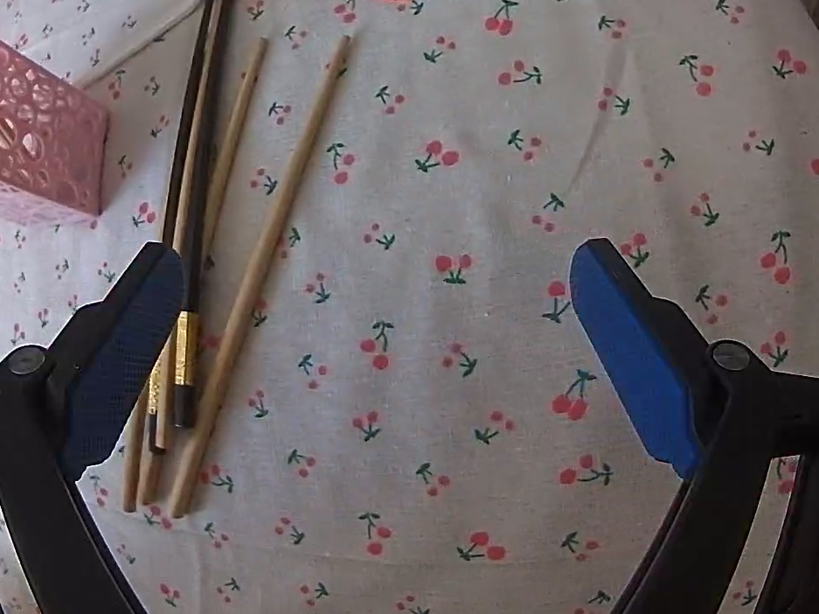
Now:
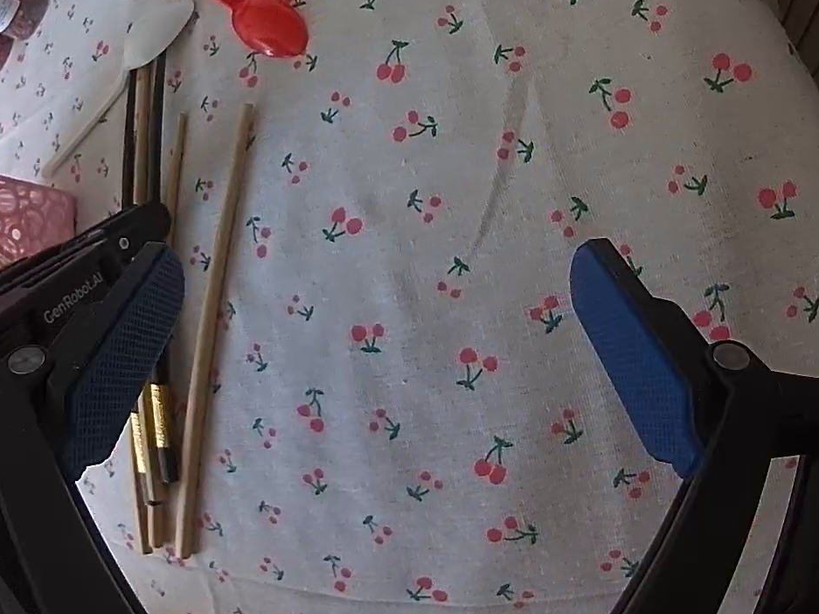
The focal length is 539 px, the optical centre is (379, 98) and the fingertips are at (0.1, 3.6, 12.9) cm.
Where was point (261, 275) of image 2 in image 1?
[338, 201]
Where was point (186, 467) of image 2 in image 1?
[205, 411]
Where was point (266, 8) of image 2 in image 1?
out of view
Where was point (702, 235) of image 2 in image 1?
[768, 188]
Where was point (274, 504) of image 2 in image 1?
[309, 453]
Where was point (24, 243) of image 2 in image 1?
[51, 146]
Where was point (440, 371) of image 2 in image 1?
[526, 303]
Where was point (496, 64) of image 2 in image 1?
[599, 30]
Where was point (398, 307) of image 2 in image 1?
[489, 238]
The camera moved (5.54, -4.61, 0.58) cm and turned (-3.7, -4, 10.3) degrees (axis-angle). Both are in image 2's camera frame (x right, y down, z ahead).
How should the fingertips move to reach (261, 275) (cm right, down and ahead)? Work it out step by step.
Match in image 1: (338, 201)
Lens distortion: small
With the camera's turn undone = (338, 201) rotated by (3.7, 4, -10.3) degrees = (391, 168)
Disparity in x = 391 − 261 = 130 px
Pixels from centre = 391 − 379 = 12 px
Depth = (focal length × move right − pixels from centre × move ahead) / disparity = (539 × 5.54 − 12 × 0.58) / 130 = (2986.06 − 6.96) / 130 = 2979.1 / 130 = 22.9 cm
Right of the camera ≈ -5.3 cm
Down from the camera ≈ 8.0 cm
Offset = (right, down, depth) − fingertips = (-5.3, 8.0, 22.9) − (0.1, 3.6, 12.9) = (-5.4, 4.4, 10.0) cm
Is that point where the fingertips would close? no
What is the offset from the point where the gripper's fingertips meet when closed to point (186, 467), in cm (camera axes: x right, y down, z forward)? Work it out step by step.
Match in image 1: (205, 411)
Lens distortion: too large to triangulate
Depth ≈ 20.1 cm
Right of the camera ≈ -9.2 cm
Down from the camera ≈ 17.6 cm
Offset = (right, down, depth) − fingertips = (-9.2, 17.6, 20.1) − (0.1, 3.6, 12.9) = (-9.3, 14.0, 7.2) cm
Is that point where the fingertips would close? no
